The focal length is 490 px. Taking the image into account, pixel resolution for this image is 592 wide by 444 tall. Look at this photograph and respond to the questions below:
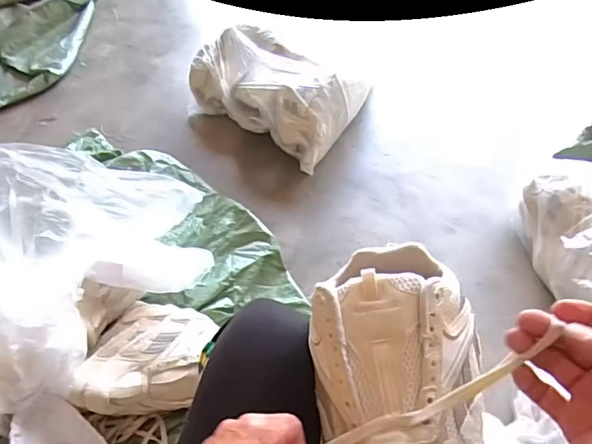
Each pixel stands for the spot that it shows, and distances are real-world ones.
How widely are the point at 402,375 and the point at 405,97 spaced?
1154 millimetres

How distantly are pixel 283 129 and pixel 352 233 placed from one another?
304mm

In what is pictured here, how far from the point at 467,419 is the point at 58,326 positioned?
22.93 inches

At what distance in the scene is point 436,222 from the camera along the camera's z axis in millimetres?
1075

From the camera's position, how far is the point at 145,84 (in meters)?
1.51

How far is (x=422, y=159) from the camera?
3.889ft

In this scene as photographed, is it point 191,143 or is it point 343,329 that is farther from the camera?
point 191,143

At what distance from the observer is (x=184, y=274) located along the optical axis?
91.3cm

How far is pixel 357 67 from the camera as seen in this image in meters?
1.49

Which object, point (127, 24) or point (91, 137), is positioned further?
point (127, 24)

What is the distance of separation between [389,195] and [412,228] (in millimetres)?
95

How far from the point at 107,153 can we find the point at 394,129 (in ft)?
2.41

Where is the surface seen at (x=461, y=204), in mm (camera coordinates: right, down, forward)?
(360, -38, 1095)

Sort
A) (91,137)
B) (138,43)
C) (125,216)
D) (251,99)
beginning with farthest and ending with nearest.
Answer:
(138,43) > (91,137) > (251,99) > (125,216)

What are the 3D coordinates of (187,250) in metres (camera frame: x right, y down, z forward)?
(-0.204, 0.054, 0.916)

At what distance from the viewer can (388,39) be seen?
5.368 ft

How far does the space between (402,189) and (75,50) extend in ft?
3.96

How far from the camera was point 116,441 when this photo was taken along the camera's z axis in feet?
2.59

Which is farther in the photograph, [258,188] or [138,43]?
[138,43]

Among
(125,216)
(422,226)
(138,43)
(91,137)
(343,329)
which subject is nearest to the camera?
(343,329)

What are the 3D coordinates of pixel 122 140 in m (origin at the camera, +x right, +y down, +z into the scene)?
(-0.468, -0.219, 1.314)

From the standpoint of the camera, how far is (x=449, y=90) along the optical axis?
140.9cm

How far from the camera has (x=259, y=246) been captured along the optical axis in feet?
3.27
